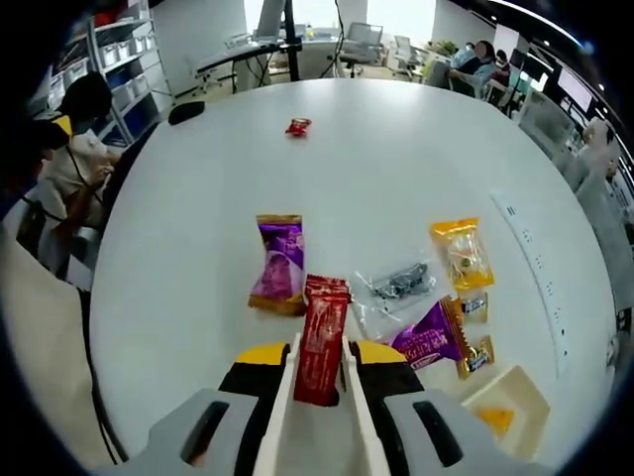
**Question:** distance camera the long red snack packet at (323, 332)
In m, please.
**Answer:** 0.131 m from the camera.

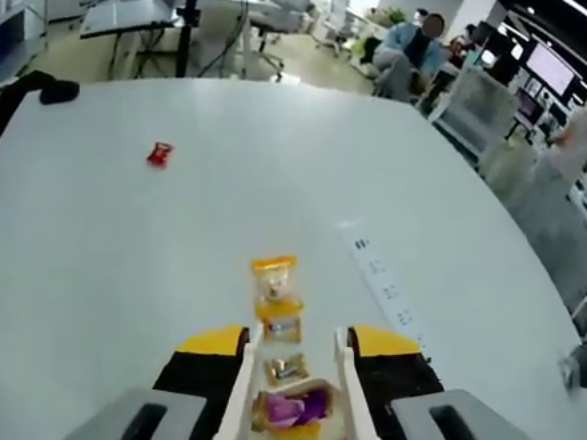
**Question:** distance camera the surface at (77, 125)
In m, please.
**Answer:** 0.369 m from the camera.

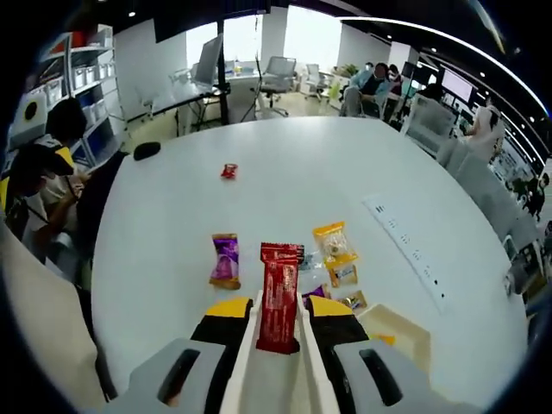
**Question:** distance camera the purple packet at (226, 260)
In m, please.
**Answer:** 0.233 m from the camera.

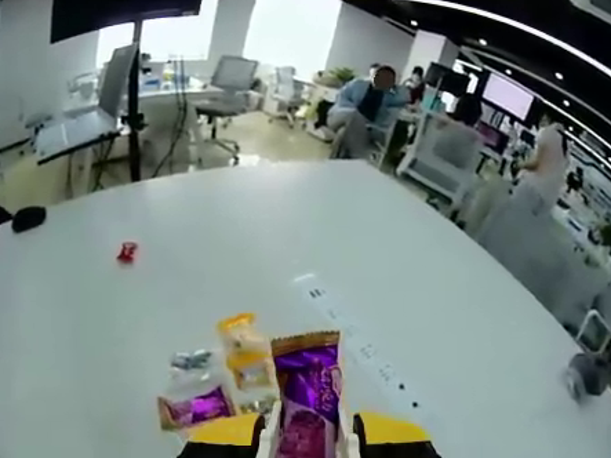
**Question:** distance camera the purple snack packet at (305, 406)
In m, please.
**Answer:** 0.116 m from the camera.

